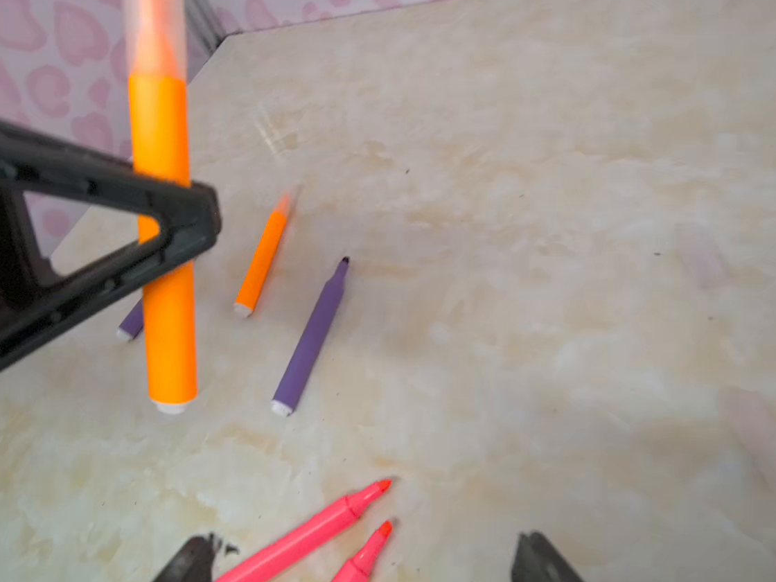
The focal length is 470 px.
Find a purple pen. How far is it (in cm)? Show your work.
Location: (316, 334)
Endpoints: (279, 413), (349, 261)
Apparent size = √((349 − 279)² + (413 − 261)²) = 167 px
True size ≈ 12.0 cm
Depth = focal length × true size / apparent size = 470 × 12.0 / 167 = 33.8 cm
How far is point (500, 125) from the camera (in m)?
0.388
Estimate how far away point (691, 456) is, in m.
0.221
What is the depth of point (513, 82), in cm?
41.1
